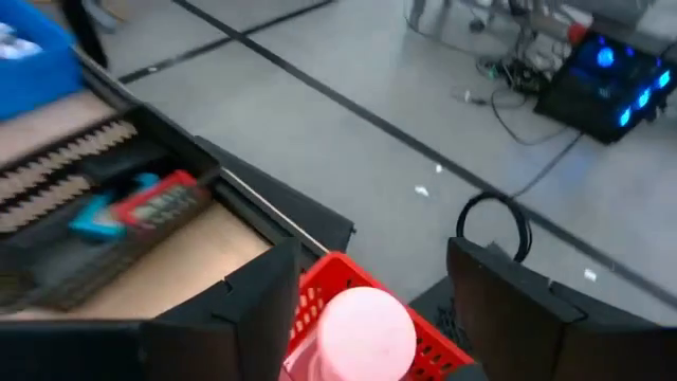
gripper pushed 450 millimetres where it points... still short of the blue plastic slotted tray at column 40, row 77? No.
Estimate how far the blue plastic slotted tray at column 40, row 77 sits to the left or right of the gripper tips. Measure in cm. left: 30.0
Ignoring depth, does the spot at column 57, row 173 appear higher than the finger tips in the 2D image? Yes.
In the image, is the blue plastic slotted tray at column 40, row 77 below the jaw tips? No.
